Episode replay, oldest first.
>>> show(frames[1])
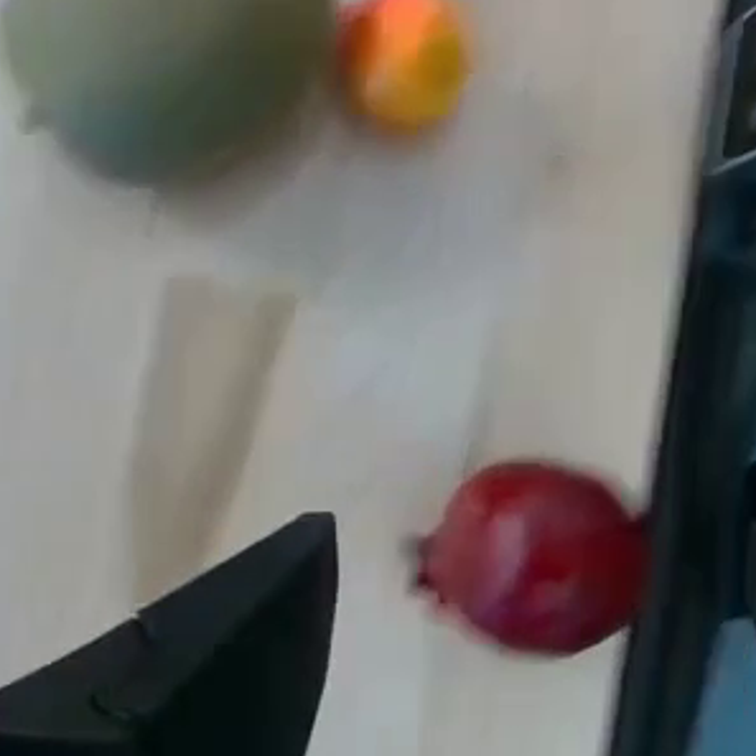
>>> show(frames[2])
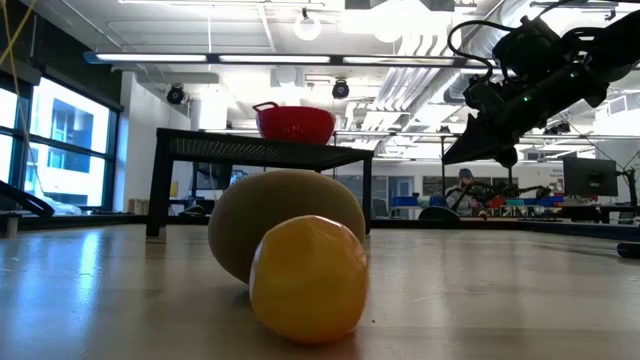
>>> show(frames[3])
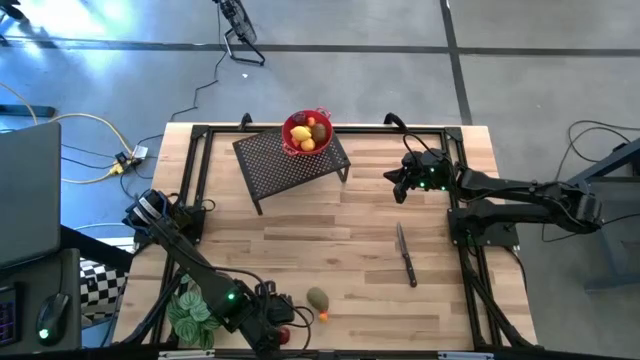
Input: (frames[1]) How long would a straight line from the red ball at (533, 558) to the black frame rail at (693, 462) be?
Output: Somewhere around 7.6 cm.
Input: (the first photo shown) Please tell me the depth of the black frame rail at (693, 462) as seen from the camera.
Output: I'd say 23.1 cm.
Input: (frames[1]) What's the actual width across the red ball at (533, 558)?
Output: I'd estimate 5.0 cm.
